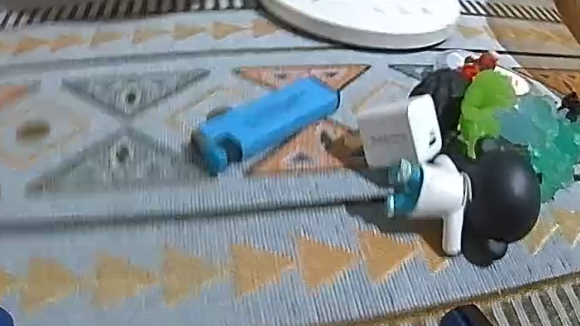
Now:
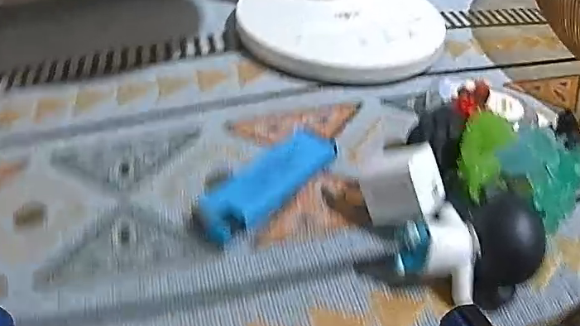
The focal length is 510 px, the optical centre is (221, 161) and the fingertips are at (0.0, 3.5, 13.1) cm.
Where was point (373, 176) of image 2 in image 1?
[372, 119]
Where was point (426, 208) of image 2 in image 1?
[422, 153]
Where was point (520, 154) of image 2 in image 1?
[520, 122]
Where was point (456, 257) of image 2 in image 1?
[448, 202]
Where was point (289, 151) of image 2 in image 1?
[293, 95]
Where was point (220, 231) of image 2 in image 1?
[216, 156]
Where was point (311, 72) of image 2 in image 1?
[324, 32]
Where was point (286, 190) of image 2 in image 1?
[286, 129]
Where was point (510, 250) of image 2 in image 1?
[504, 205]
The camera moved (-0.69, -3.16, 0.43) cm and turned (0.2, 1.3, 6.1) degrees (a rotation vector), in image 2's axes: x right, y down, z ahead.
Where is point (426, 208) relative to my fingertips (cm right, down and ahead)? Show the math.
Same point in image 1: (422, 153)
Lens distortion: large, but it mostly cancels out here
With the camera's turn undone = (422, 153) rotated by (-0.2, -1.3, -6.1) degrees = (407, 134)
Disparity in y = 134 − 208 = -74 px
Pixels from centre = 134 − 161 = -27 px
Depth = (focal length × move down − pixels from centre × move ahead) ÷ disparity = (510 × (-3.16) − (-27) × 0.43) ÷ (-74) = (-1611.6 − (-11.61)) ÷ (-74) = -1599.99 ÷ (-74) = 21.6 cm
Right of the camera ≈ 9.2 cm
Down from the camera ≈ 2.1 cm
From the fingertips = (right, down, depth) − fingertips = (9.2, 2.1, 21.6) − (0.0, 3.5, 13.1) = (9.2, -1.4, 8.5) cm
Between the fingers? no
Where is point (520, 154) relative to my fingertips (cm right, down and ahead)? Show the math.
Same point in image 1: (520, 122)
Lens distortion: too large to triangulate
Depth ≈ 22.2 cm
Right of the camera ≈ 14.8 cm
Down from the camera ≈ -0.3 cm
From the fingertips = (right, down, depth) − fingertips = (14.8, -0.3, 22.2) − (0.0, 3.5, 13.1) = (14.8, -3.8, 9.1) cm
Between the fingers? no
